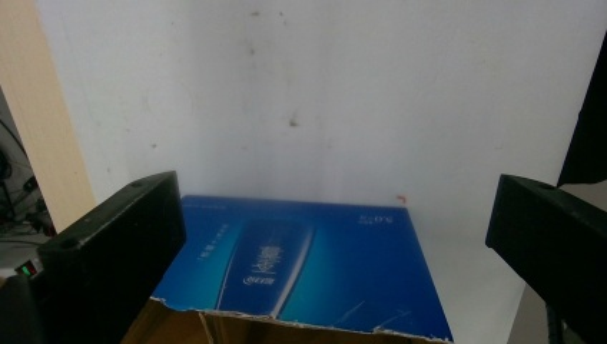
Q: Pixel [189, 179] closer than 80 cm to the lens?
A: yes
Q: Is pixel [538, 204] nearer than 10 cm to the camera or not?
A: yes
Q: Pixel [181, 49] is how far from the camera? Report lengths in centimetres.
A: Pixel [181, 49] sits about 29.1 cm away.
Q: Between pixel [328, 19] and pixel [173, 128], which is nearer the lens?
A: Pixel [328, 19] sits closer.
